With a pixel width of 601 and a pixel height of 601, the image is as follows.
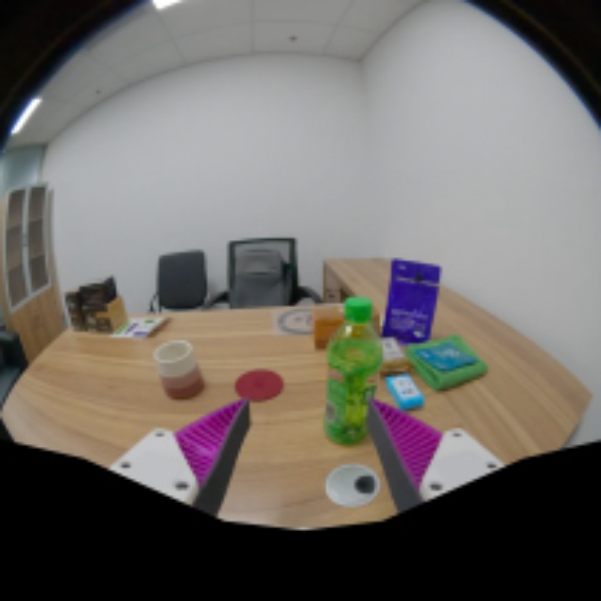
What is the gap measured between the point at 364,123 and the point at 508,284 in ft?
5.248

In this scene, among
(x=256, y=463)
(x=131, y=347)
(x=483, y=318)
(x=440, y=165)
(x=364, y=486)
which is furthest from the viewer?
(x=440, y=165)

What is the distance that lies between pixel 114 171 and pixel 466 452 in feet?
7.855

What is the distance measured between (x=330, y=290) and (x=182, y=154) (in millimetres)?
1479

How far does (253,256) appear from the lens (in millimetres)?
1297

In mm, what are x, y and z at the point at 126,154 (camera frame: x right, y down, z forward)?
(-1448, -1215, 1356)

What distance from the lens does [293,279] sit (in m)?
1.414

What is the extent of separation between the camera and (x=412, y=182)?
1140mm

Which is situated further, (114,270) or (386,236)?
(114,270)

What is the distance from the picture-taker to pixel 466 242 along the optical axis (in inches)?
32.29

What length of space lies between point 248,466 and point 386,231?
154.4cm

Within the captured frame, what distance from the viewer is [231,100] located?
1.348 m

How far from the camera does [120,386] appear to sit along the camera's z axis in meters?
0.386

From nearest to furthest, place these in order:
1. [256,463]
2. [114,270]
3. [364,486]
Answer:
1. [364,486]
2. [256,463]
3. [114,270]

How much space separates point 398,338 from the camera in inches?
21.55

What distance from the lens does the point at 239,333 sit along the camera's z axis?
62.8cm

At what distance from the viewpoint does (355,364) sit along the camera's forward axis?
24.7cm

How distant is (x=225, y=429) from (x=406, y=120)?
1.563 m

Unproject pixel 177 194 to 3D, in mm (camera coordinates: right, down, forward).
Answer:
(-920, -794, 1556)

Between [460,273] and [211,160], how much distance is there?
1722 mm

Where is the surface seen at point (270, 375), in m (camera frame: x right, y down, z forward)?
(-0.057, 0.142, 0.452)

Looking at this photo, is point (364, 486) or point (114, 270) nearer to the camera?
point (364, 486)
